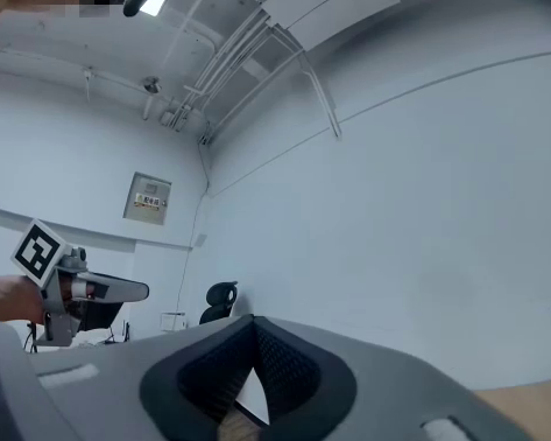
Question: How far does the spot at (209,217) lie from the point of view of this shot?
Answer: 1.9m

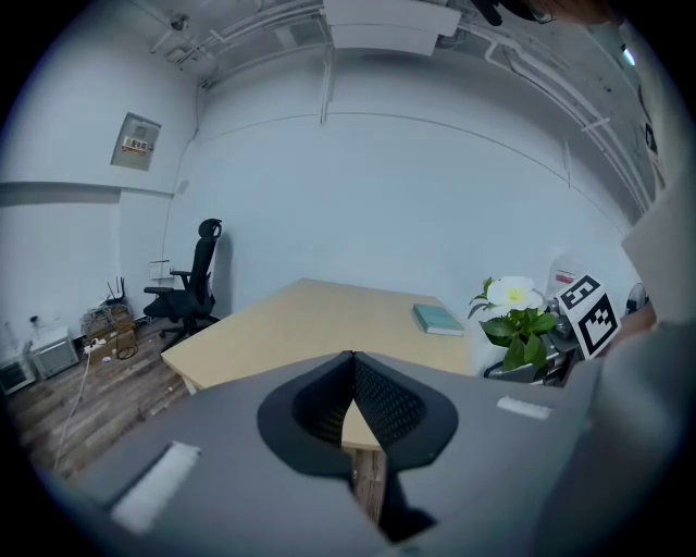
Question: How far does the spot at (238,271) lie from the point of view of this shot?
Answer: 1.3m

